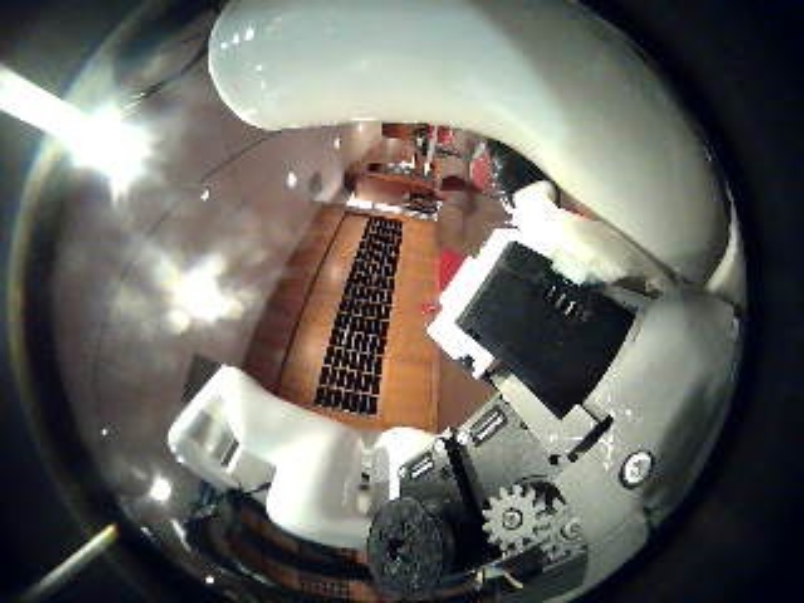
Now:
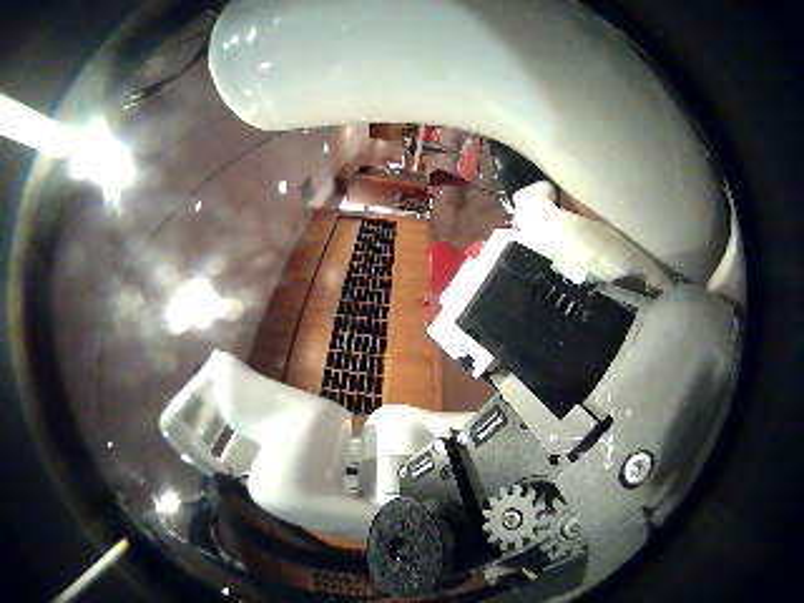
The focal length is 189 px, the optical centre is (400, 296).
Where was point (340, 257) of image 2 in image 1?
[344, 254]
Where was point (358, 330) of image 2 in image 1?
[358, 328]
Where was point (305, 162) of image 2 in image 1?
[314, 156]
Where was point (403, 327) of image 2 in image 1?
[404, 328]
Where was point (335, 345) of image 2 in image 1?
[335, 342]
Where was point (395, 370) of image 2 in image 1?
[395, 370]
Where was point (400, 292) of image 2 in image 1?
[403, 292]
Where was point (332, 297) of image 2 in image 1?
[334, 295]
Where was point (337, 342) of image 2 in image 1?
[337, 340]
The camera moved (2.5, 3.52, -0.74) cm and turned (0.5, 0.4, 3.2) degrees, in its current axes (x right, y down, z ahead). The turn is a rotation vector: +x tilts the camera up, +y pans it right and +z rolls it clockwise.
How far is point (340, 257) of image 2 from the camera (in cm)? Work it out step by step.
Match in image 1: (344, 254)
Lens distortion: small
With the camera's turn undone = (344, 254) rotated by (-0.5, -0.4, -3.2) degrees = (340, 259)
Shift in y = 259 - 257 = 2 px, too small to triangulate
Estimated depth ≈ 357.3 cm
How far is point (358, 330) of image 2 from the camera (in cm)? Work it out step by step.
Match in image 1: (358, 328)
Lens distortion: small
With the camera's turn undone = (358, 328) rotated by (-0.5, -0.4, -3.2) degrees = (358, 332)
Shift in y = 332 - 330 = 2 px, too small to triangulate
Estimated depth ≈ 295.7 cm
